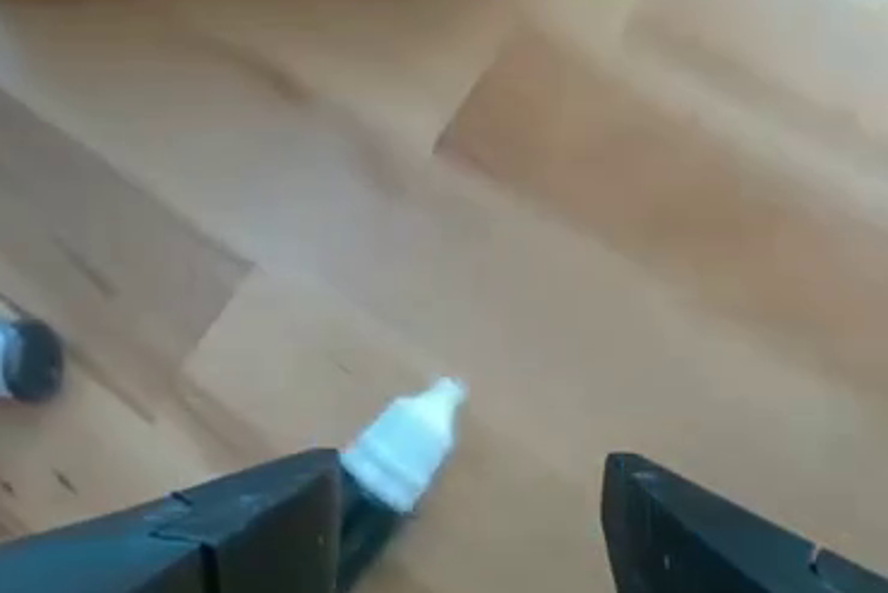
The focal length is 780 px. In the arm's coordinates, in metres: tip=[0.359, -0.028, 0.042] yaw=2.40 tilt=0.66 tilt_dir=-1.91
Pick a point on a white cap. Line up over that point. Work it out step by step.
White cap: pixel (399, 450)
Going straight down, the gripper lands at: (533, 500)
Offset right in the picture ≈ -0.026 m
Offset up in the picture ≈ 0.010 m
Picture right, in the arm's axes = (cos(yaw), sin(yaw)) = (cos(2.40), sin(2.40)) = (-0.737, 0.675)
Picture up, in the arm's axes = (-sin(yaw), cos(yaw)) = (-0.675, -0.737)
Move = offset right × picture right + offset up × picture up = -0.026 × (-0.737, 0.675) + 0.010 × (-0.675, -0.737) = (0.012, -0.025) m
New position = tip + move = (0.359, -0.028) + (0.012, -0.025) = (0.371, -0.053) m
Length of the move = √(0.012² + (-0.025)²) = 0.028 m
Lined up to begin with (within 0.02 m)? 0.028 ≥ 0.02, so no
